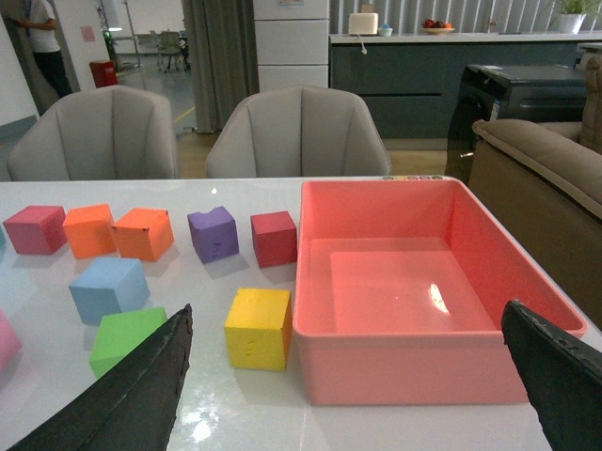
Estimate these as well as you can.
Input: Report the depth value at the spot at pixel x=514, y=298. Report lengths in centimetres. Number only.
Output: 41.4
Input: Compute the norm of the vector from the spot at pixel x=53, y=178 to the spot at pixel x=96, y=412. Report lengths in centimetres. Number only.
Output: 117.8
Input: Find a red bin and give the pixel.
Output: x=414, y=287
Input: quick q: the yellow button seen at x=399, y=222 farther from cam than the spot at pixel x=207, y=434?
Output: not in frame
